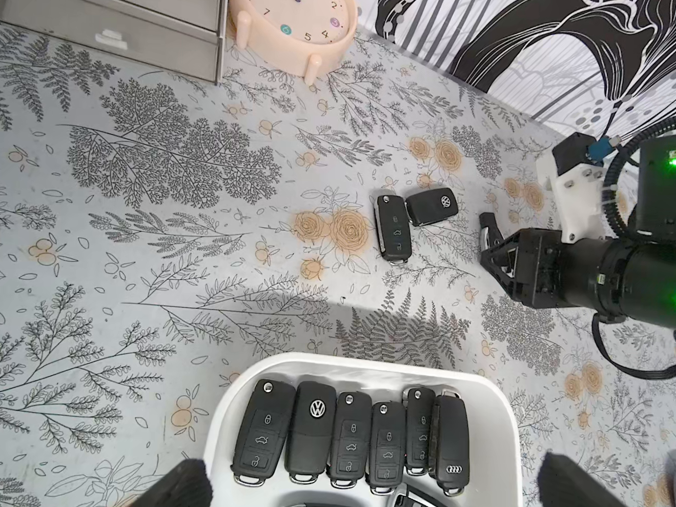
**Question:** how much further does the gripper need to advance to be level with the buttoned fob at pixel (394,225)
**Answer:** 272 millimeters

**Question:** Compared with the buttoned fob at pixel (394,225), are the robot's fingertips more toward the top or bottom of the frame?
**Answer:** Bottom

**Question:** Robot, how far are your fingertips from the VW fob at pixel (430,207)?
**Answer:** 314 millimeters

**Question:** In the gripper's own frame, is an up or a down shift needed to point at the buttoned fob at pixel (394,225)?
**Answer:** Down

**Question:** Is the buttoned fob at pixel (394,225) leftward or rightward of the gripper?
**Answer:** Right

